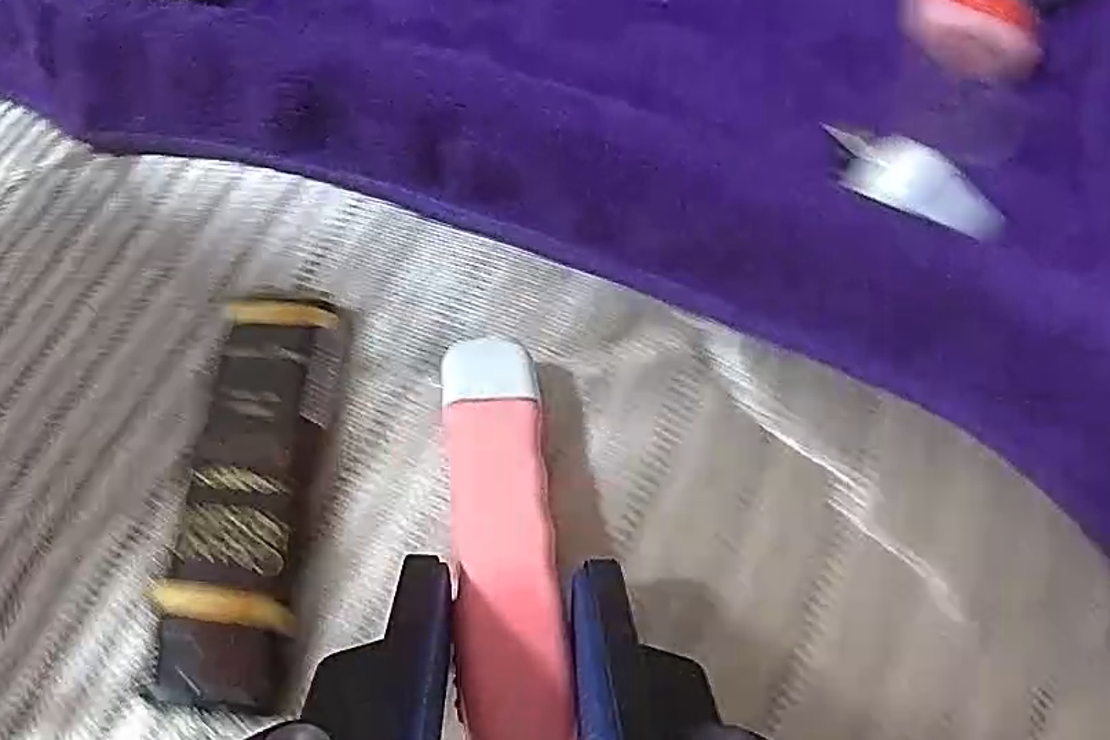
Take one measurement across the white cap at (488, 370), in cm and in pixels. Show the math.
Actual size ≈ 1.5 cm
Edges: (442, 373), (533, 368)
Size in pixels = √((533 − 442)² + (373 − 368)²) = 91 px
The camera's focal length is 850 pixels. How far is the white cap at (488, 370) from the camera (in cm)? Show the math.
Depth = focal length × actual size / size in pixels = 850 × 1.5 / 91 = 14.0 cm
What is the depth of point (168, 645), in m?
0.122
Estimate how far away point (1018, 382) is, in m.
0.127
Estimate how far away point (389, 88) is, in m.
0.150
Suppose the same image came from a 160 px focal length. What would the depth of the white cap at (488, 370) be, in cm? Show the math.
Depth = focal length × actual size / size in pixels = 160 × 1.5 / 91 = 2.6 cm
